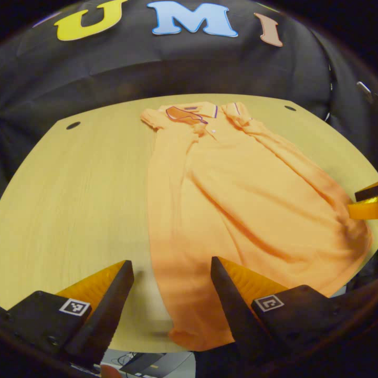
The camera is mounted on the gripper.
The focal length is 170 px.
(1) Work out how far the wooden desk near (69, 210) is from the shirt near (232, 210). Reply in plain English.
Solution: About 26.3 cm apart.
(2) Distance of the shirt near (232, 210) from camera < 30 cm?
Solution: Yep
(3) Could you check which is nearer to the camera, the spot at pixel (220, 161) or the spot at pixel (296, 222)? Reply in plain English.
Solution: I'd say the spot at pixel (296, 222).
